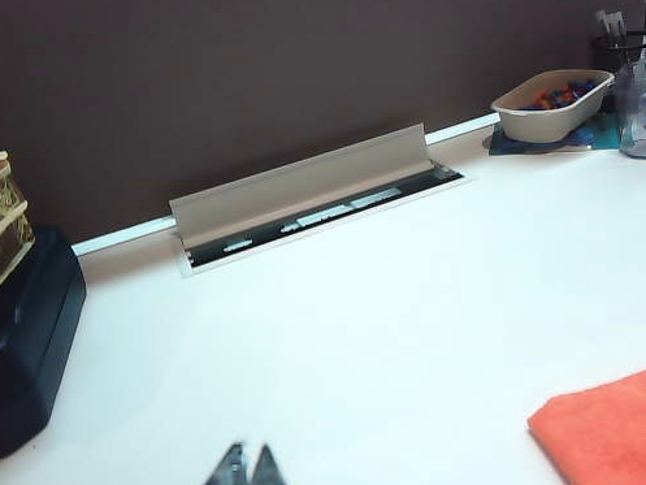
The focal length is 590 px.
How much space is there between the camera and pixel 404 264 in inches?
24.36

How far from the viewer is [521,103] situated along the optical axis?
2.825 feet

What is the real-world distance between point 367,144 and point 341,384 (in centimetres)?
41.8

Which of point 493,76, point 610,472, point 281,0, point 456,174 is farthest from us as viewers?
point 493,76

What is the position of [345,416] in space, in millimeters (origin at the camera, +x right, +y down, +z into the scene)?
(16, 131, 447)

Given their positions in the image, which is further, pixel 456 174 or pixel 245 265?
pixel 456 174

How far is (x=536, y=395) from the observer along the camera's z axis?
43.3 cm

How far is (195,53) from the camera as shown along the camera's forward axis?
0.719 meters

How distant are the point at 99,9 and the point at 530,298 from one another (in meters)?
0.554

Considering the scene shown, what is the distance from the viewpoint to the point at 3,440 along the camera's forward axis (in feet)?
1.528

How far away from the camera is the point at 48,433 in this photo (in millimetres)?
488

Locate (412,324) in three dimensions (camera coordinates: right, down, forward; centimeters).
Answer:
(8.0, 7.3, 52.8)

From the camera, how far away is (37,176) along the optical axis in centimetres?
72.2

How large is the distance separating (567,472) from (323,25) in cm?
59.3

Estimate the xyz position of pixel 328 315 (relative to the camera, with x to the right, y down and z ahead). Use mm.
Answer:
(5, 69, 563)

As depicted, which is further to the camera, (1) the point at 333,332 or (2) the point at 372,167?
(2) the point at 372,167

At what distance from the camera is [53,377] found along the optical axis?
526mm

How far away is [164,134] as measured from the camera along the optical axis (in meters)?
0.751

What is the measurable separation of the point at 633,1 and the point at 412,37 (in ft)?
1.208

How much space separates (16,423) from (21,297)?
0.357 feet

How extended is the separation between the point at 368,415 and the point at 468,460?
80 millimetres

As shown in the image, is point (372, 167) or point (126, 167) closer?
point (126, 167)

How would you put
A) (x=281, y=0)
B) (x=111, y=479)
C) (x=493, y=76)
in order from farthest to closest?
(x=493, y=76), (x=281, y=0), (x=111, y=479)
